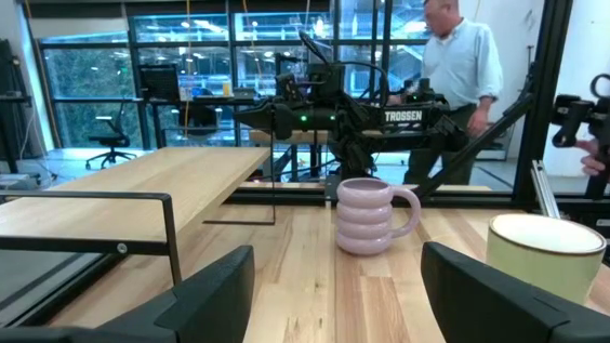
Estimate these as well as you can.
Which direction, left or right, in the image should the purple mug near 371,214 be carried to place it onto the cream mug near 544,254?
right

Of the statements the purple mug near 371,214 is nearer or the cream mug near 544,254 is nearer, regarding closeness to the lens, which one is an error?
the purple mug is nearer

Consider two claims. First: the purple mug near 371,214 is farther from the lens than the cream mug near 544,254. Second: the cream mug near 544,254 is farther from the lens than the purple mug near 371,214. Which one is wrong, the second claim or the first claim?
the second claim

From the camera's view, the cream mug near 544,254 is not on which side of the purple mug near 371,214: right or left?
left

